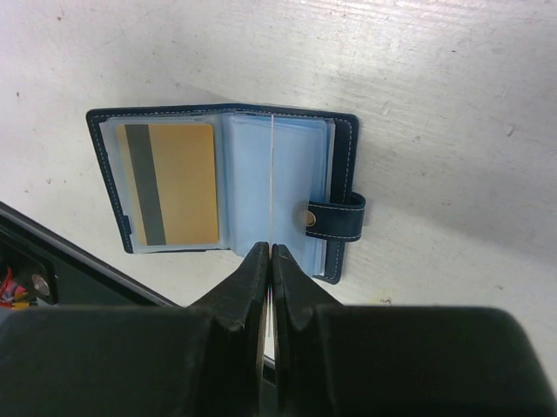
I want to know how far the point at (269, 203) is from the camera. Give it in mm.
204mm.

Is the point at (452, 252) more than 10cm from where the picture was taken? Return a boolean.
True

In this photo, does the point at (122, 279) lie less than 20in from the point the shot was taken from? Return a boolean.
True

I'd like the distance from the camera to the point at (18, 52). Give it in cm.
27.2cm.

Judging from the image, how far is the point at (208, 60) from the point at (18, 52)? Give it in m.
0.186m.

